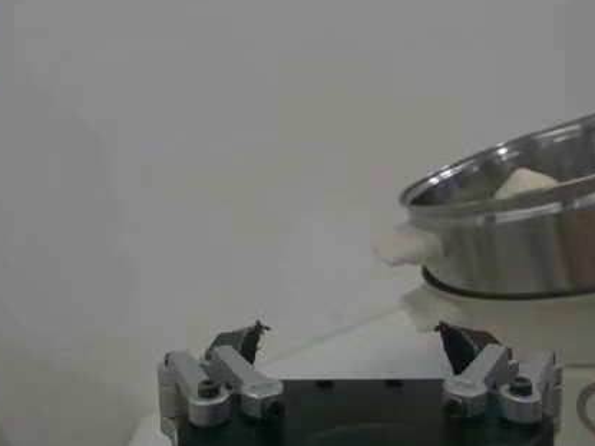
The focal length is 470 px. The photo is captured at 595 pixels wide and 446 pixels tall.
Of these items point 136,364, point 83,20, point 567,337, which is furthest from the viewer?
point 136,364

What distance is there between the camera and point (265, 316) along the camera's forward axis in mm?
723

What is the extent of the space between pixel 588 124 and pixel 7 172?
0.698m

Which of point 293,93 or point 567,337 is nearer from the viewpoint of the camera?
point 567,337

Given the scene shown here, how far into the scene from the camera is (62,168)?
0.642 m

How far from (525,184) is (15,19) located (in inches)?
24.78

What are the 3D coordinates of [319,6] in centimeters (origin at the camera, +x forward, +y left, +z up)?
(66.7, -3.1, 30.6)

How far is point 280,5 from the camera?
0.658m

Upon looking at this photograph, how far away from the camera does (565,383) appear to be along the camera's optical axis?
28.3cm

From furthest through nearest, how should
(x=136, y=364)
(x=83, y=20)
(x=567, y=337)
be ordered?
(x=136, y=364) → (x=83, y=20) → (x=567, y=337)

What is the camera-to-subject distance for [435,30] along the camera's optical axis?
70.1 cm

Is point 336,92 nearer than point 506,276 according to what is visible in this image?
No

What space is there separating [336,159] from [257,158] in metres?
0.117

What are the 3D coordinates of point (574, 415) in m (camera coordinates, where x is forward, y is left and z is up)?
(0.286, -0.175, -0.122)

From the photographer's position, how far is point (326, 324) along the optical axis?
741mm

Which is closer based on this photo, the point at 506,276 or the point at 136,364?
the point at 506,276

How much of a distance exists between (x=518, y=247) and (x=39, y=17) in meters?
0.628

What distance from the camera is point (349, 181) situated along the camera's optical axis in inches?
28.04

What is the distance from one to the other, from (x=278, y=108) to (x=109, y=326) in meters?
0.392

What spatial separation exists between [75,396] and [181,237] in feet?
0.904

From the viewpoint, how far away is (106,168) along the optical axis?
0.652 meters

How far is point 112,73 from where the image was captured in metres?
0.635

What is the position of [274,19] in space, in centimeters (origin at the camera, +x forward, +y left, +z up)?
(65.9, 3.1, 28.3)
